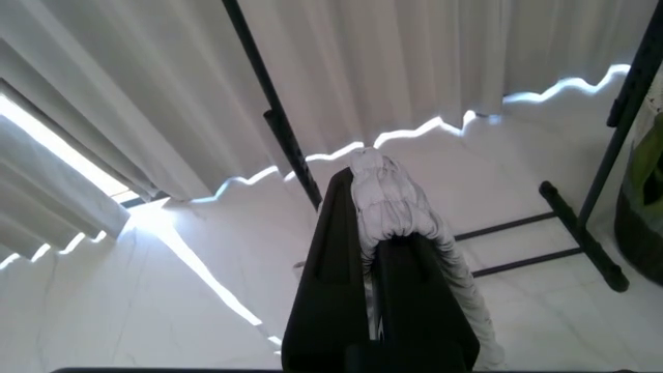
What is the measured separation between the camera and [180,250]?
1534 mm

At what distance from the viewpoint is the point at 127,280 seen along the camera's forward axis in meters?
1.502

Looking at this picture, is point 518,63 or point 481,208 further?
point 518,63

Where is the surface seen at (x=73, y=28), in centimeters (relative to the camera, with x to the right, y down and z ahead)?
(-86.1, -53.4, 110.9)

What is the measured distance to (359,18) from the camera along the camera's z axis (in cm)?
123.0

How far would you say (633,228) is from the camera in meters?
0.926

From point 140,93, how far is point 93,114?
22.0 centimetres

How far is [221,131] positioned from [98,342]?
994mm

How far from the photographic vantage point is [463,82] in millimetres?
1414

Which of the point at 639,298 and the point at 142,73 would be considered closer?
the point at 639,298

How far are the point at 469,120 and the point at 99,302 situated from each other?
1.859 m

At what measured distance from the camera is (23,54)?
3.750 ft

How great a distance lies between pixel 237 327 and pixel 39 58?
3.869ft

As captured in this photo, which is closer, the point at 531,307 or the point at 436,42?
the point at 531,307

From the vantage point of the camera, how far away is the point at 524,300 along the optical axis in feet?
3.303

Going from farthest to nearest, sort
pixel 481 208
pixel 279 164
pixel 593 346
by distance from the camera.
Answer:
pixel 279 164, pixel 481 208, pixel 593 346

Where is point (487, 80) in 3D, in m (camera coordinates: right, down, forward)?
(0.658, -0.456, 1.413)

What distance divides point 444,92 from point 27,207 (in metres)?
1.987

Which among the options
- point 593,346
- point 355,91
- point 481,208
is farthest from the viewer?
point 355,91

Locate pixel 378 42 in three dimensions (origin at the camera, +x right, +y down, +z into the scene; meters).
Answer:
(0.184, -0.565, 1.302)

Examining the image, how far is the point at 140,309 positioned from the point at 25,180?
74.6cm

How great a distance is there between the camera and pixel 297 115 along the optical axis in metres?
1.508

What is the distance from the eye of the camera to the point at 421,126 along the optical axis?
62.99 inches
